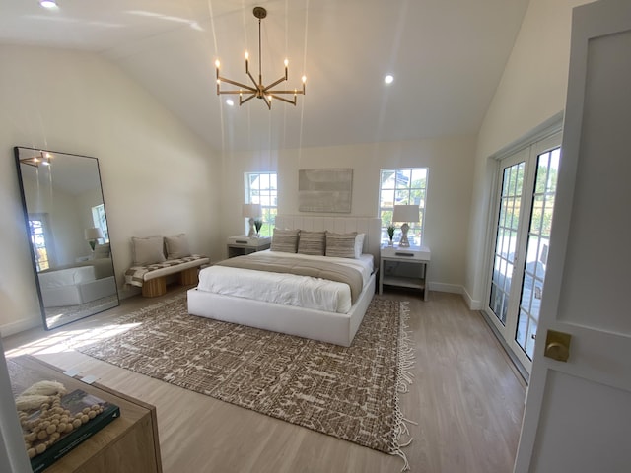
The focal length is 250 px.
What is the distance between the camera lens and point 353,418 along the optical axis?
5.61 ft

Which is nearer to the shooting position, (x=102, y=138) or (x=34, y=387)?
(x=34, y=387)

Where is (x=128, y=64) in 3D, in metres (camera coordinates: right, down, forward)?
(-2.61, -2.40, 3.55)

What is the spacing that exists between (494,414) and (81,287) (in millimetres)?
4442

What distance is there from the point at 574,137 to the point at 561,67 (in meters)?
1.50

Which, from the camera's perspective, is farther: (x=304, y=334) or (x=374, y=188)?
(x=374, y=188)

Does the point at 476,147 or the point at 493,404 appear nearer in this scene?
the point at 493,404

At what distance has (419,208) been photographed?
4.04m

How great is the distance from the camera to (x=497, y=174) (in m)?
3.22

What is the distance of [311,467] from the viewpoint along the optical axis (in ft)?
4.62

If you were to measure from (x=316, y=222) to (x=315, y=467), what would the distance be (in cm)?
360

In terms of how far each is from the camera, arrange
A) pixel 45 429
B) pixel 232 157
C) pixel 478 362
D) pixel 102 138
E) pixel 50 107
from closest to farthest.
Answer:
pixel 45 429 < pixel 478 362 < pixel 50 107 < pixel 102 138 < pixel 232 157

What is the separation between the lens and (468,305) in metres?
3.55

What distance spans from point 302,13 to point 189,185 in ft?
11.2

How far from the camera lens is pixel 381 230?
4.35 metres

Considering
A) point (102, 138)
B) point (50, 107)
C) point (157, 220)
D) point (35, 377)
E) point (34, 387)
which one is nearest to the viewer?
point (34, 387)

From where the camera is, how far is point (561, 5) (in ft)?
5.90

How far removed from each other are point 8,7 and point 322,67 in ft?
9.29

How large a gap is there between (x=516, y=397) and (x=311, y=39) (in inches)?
154

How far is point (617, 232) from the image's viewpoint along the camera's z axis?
0.80 m

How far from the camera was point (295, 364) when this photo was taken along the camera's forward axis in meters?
2.25

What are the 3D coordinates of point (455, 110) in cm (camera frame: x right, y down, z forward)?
(191, -173, 349)

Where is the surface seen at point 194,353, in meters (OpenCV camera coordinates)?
(-1.14, 1.11, 2.41)
